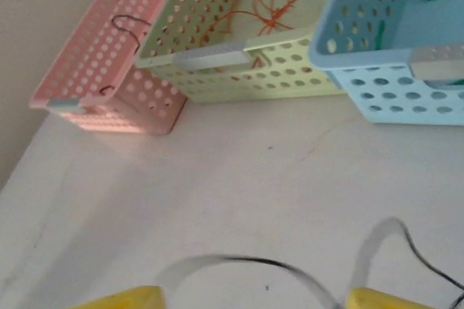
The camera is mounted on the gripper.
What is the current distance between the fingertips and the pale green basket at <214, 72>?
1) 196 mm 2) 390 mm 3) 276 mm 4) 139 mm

3) 276 mm

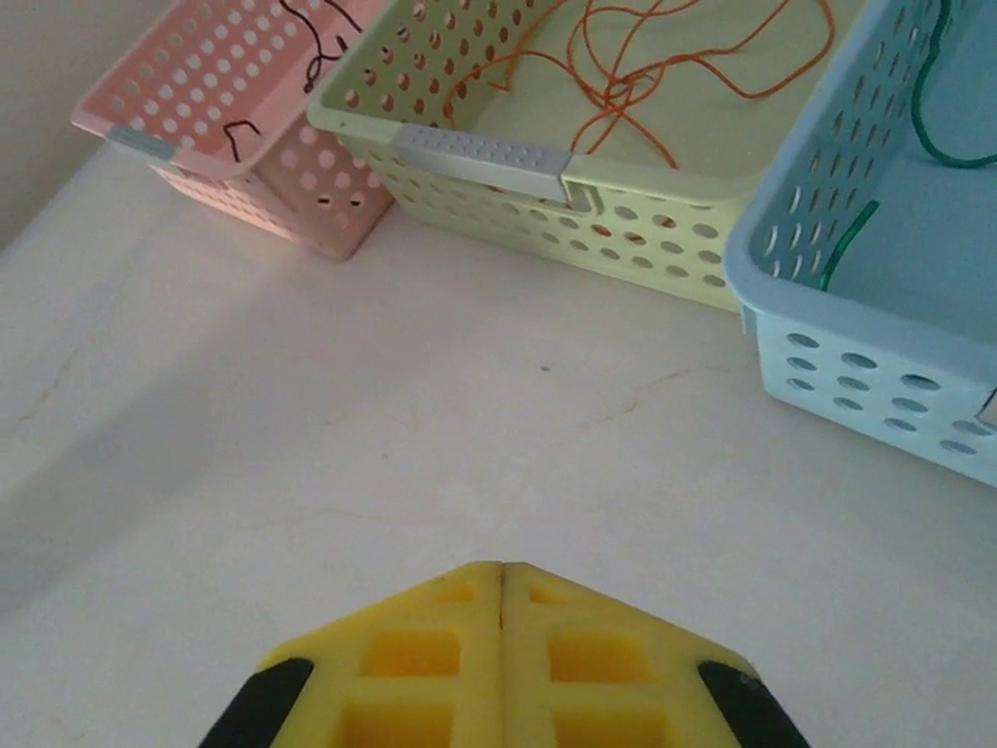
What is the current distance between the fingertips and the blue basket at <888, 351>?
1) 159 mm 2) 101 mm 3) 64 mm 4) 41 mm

2) 101 mm

